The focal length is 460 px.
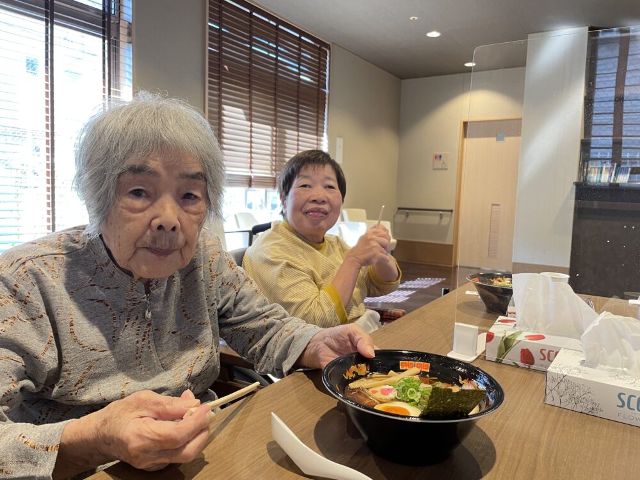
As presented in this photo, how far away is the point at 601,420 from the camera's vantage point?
0.82 meters

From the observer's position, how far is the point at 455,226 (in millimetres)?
6980

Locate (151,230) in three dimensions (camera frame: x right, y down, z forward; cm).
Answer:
(-31, -2, 84)

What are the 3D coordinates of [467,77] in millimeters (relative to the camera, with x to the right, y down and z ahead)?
(2103, -2322, 6500)

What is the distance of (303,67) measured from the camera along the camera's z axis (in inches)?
209

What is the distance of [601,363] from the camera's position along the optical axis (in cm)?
90

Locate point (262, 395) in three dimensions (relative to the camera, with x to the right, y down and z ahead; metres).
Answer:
(-0.11, 0.30, 0.88)

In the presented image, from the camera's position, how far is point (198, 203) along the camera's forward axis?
901mm

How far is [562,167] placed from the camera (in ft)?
3.67

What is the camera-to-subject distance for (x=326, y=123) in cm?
576

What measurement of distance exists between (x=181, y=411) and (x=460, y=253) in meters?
1.03

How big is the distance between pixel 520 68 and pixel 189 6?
3460 millimetres

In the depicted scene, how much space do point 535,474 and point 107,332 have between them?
0.76 metres

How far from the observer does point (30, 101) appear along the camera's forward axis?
2996 millimetres

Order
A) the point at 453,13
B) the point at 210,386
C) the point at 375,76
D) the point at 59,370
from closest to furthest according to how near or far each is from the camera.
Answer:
the point at 59,370 → the point at 210,386 → the point at 453,13 → the point at 375,76

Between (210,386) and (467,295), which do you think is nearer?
(210,386)

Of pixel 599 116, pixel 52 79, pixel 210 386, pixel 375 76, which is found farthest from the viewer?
pixel 375 76

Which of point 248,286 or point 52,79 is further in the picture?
point 52,79

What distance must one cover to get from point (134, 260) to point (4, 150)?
268 centimetres

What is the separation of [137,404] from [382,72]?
6.91 meters

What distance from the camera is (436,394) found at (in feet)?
2.04

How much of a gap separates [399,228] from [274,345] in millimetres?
6725

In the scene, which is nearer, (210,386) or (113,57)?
(210,386)
